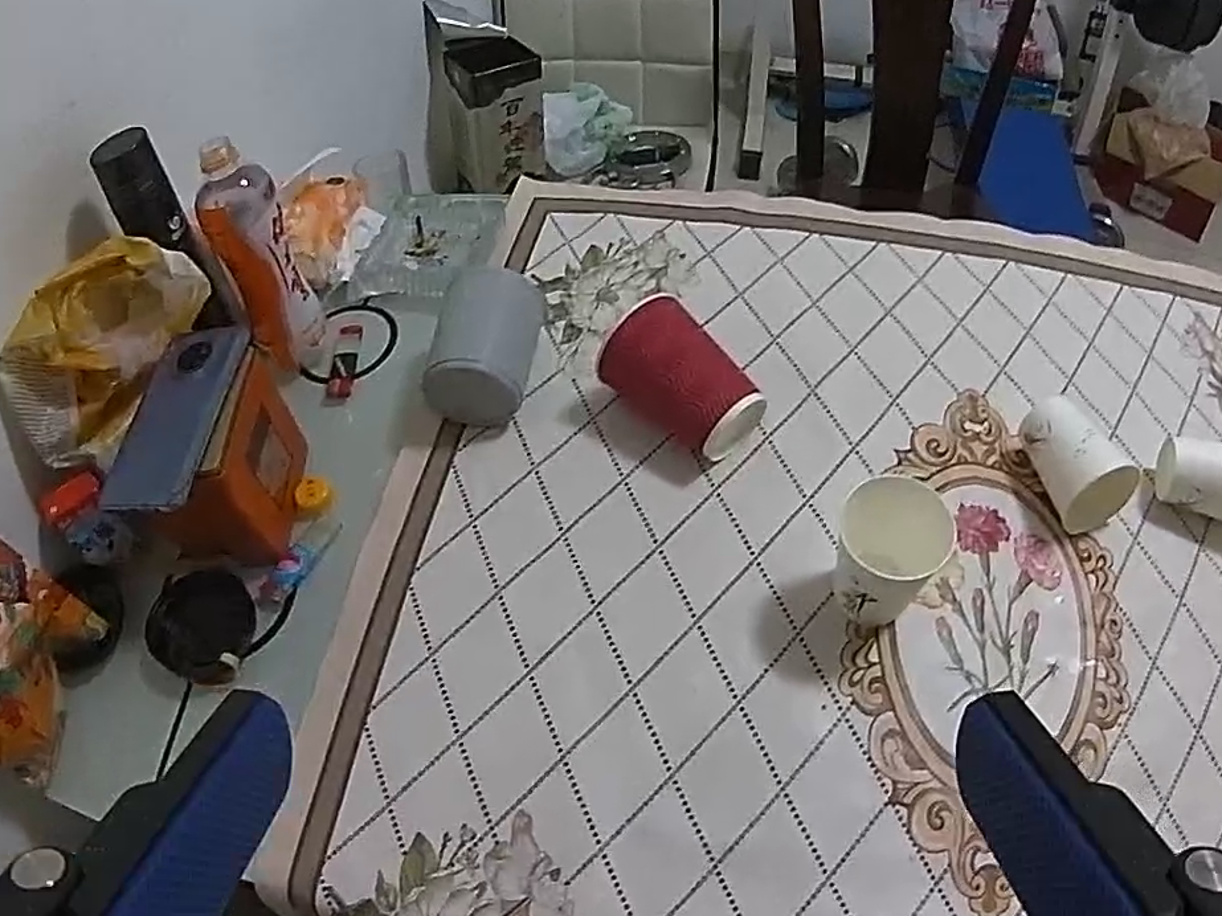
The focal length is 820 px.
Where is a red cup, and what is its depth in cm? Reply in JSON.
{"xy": [659, 358], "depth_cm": 58.0}
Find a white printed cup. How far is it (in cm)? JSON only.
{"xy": [894, 524], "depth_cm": 47.2}
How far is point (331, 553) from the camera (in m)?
0.58
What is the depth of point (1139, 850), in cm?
7.0
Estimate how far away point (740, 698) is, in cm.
49.9
